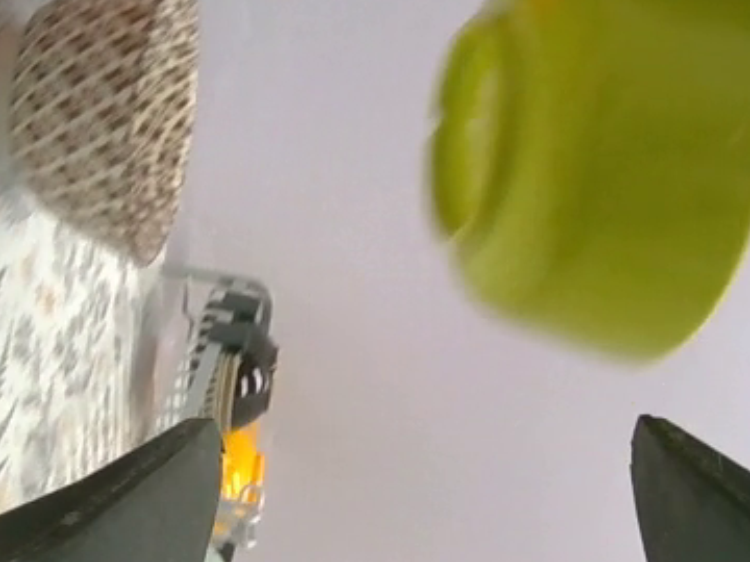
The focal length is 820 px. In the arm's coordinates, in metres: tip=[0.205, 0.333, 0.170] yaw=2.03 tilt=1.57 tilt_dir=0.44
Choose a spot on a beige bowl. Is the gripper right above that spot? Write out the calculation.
Beige bowl: pixel (90, 88)
Spot straight below the gripper: left of the image
Error right in the image: about -0.053 m (measured in the arm's xy plane; from this camera angle, the point appears right of the landing spot)
Error up in the image: about -0.155 m
Image right, in the arm's axes = (cos(yaw), sin(yaw)) = (cos(2.03), sin(2.03)) = (-0.443, 0.896)
Image up, in the arm's axes = (-sin(yaw), cos(yaw)) = (-0.896, -0.443)
Move = error right * image right + error up * image up = -0.053 * (-0.443, 0.896) + (-0.155) * (-0.896, -0.443) = (0.162, 0.021) m
New position = tip + move = (0.205, 0.333) + (0.162, 0.021) = (0.367, 0.354) m
Distance to move = sqrt(0.162^2 + 0.021^2) = 0.163 m
Lined up (within 0.02 m)? 0.163 >= 0.02, so no
